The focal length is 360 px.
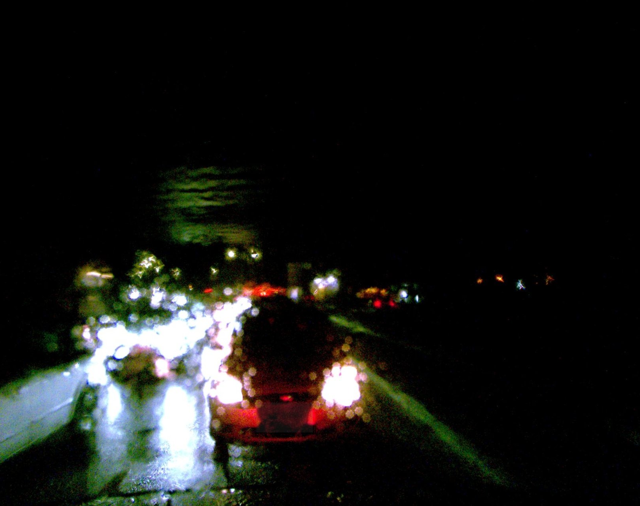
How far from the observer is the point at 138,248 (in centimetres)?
2295

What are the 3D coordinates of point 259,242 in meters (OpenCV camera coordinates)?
(-3.76, -0.65, 22.29)

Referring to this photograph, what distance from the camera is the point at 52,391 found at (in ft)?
10.9

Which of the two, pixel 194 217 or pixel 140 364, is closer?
pixel 140 364

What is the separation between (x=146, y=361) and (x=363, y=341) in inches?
265

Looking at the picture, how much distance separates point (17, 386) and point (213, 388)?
1803 mm

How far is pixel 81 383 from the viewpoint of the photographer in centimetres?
381

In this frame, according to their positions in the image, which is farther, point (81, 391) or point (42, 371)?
point (81, 391)

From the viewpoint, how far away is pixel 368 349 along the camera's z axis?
9969mm

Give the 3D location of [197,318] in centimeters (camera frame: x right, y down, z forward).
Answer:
(-383, 202, 1085)

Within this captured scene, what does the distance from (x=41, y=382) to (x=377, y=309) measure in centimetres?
2499

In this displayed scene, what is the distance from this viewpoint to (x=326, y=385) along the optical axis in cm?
356

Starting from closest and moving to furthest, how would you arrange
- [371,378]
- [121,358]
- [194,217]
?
[371,378] < [121,358] < [194,217]

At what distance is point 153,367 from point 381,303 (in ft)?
82.3

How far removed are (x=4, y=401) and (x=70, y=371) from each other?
110cm

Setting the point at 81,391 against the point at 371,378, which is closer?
the point at 81,391

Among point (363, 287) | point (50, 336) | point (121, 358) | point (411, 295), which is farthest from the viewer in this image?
point (363, 287)

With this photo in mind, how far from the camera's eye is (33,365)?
367 centimetres

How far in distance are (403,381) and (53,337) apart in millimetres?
5368

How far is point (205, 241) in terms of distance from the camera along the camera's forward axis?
21.5m

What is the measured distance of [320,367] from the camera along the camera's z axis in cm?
409

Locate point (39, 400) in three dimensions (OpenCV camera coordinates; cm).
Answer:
(-273, 141, 314)

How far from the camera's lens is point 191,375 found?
770 centimetres
